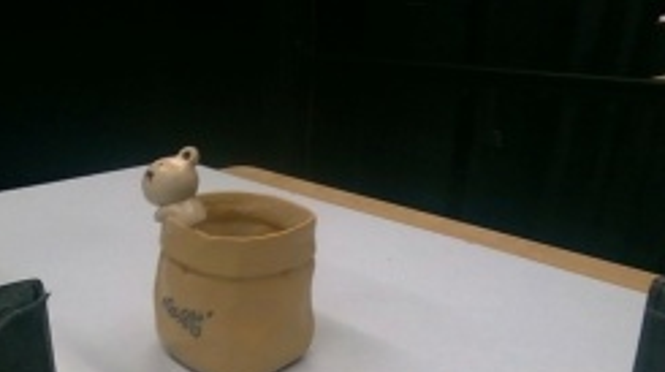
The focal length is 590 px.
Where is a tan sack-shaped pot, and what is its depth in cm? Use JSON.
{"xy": [237, 262], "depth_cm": 26.1}
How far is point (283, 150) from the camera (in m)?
1.635
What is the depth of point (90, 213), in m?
0.544
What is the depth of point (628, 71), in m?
1.770
